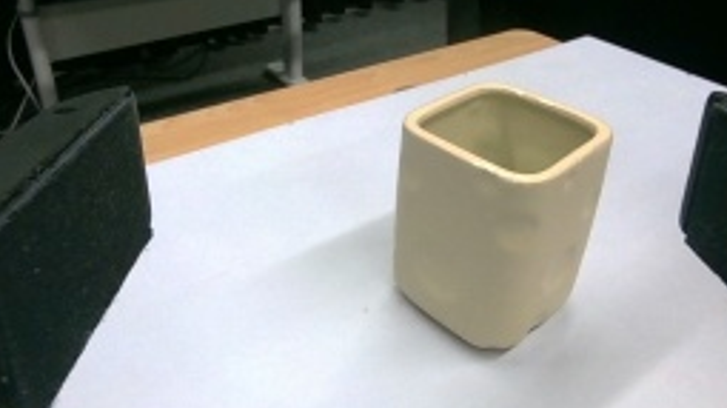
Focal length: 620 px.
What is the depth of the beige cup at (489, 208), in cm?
32.2
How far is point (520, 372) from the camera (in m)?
0.303
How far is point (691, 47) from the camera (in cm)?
118.1
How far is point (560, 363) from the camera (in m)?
0.308
